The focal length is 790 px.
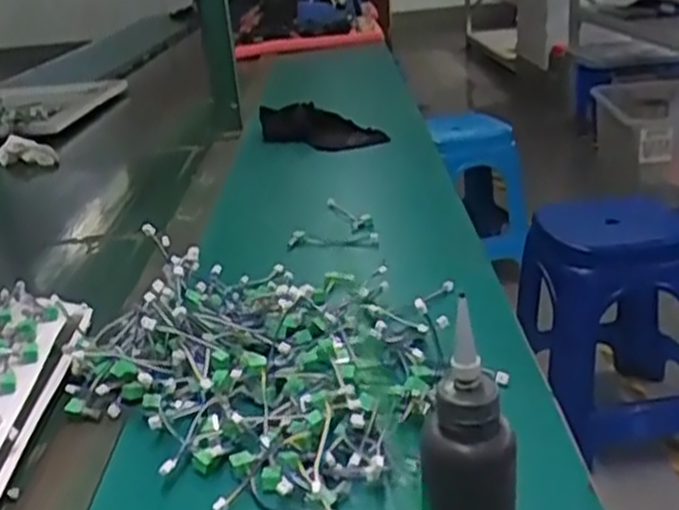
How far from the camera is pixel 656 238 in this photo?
147.4 cm

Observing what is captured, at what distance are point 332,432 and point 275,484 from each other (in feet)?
0.208

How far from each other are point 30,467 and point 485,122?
6.842 ft

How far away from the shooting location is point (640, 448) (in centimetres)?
164.8

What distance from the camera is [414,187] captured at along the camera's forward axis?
1.054 metres

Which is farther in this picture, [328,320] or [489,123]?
[489,123]

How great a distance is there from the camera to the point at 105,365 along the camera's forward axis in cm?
60.8

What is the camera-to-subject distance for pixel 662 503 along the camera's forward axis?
1701 mm

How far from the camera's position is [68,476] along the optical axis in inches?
20.17

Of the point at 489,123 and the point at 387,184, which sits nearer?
the point at 387,184

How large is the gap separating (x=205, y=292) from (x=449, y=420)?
367 mm

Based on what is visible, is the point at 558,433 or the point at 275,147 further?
the point at 275,147

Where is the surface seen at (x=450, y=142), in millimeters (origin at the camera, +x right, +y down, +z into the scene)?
(343, -348, 2471)

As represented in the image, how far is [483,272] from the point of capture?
2.434 feet

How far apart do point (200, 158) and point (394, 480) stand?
3.096 feet

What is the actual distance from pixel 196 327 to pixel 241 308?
8.5 centimetres

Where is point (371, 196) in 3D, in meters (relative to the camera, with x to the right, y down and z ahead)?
(0.045, -0.081, 1.099)

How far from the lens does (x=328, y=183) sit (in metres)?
1.191

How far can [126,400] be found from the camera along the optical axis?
582 mm

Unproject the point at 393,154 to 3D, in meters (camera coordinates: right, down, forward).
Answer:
(0.073, -0.137, 1.086)

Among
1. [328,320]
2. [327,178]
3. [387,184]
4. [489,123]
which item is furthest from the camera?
[489,123]

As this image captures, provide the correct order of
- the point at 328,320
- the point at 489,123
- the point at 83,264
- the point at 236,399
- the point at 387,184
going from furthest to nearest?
1. the point at 489,123
2. the point at 387,184
3. the point at 83,264
4. the point at 328,320
5. the point at 236,399

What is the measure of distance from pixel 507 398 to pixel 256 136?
2.918 ft
